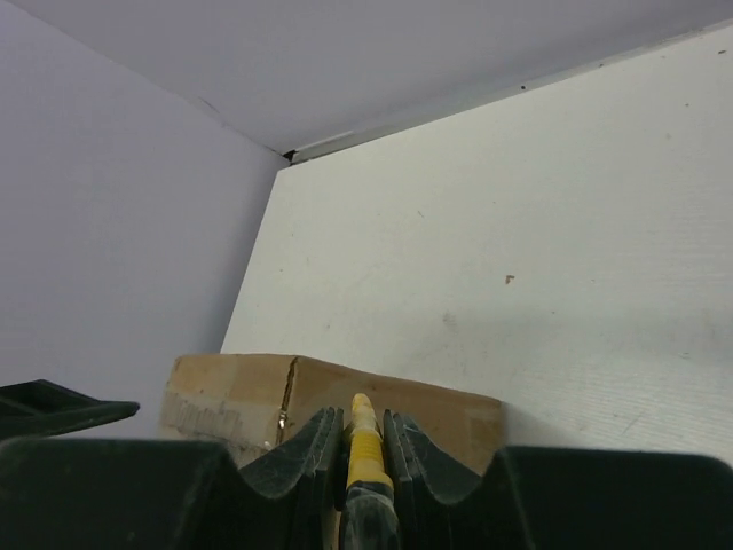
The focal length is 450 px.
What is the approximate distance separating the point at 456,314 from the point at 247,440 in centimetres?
25.4

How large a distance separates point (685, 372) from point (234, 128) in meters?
0.79

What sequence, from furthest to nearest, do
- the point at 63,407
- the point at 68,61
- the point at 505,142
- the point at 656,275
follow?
the point at 68,61, the point at 505,142, the point at 656,275, the point at 63,407

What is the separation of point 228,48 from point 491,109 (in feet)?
1.22

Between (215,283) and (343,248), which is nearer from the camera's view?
(343,248)

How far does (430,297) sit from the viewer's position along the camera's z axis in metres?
0.47

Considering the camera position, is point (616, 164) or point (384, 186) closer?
point (616, 164)

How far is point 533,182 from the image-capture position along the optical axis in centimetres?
42.1

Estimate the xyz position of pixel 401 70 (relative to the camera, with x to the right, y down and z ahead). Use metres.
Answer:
(0.046, -0.251, 0.556)

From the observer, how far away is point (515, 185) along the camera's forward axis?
0.43 m

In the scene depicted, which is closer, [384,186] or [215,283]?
[384,186]

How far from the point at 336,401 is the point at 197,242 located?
65.3 centimetres

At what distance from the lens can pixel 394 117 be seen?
0.64 m

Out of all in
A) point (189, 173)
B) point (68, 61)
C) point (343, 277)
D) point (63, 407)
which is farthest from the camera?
point (189, 173)

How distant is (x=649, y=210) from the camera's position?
337mm

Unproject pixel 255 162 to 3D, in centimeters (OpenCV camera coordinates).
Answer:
(-21.2, -21.8, 88.4)

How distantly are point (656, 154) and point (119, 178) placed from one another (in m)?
0.74

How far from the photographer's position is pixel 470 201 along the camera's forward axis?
1.546 feet

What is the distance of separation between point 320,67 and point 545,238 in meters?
0.39

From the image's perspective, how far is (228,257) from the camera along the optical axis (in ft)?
2.81

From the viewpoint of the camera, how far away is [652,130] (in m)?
0.35

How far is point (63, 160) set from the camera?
683mm

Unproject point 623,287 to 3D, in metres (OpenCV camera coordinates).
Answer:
(0.193, 0.010, 0.332)
